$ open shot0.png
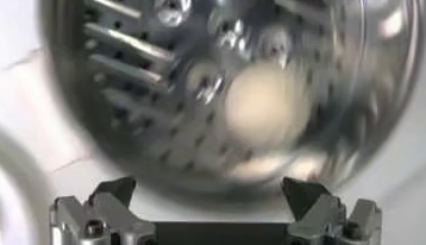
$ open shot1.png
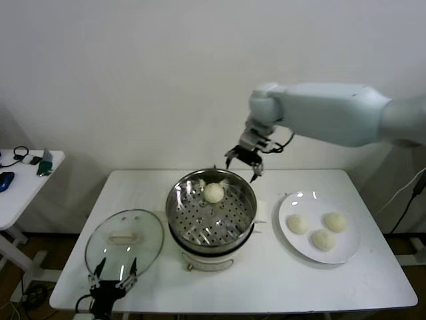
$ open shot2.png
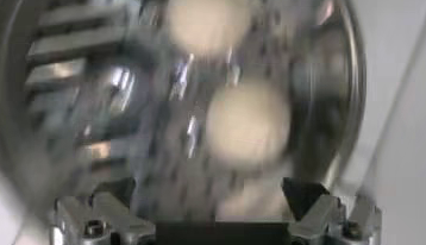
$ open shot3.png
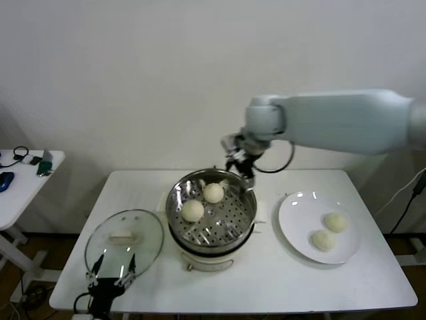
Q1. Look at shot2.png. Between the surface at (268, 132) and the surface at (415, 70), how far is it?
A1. As the crow flies, the surface at (415, 70) to the surface at (268, 132) is 0.382m.

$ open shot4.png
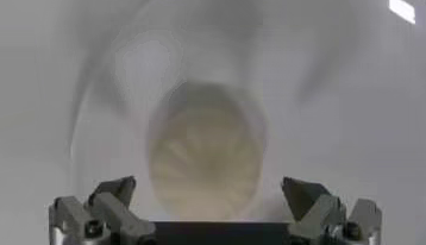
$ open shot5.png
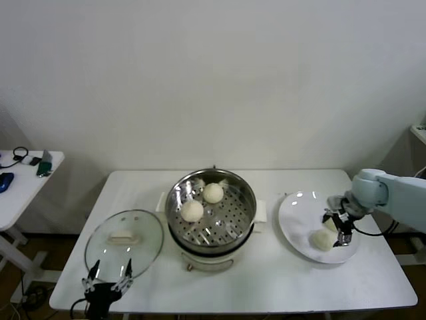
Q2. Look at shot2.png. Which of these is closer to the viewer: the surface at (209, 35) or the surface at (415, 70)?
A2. Of the surface at (209, 35) and the surface at (415, 70), nearest the camera position is the surface at (209, 35).

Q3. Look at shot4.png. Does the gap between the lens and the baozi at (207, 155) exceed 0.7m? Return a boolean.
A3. False

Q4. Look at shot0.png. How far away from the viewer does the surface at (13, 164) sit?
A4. The depth at the surface at (13, 164) is 0.459m.

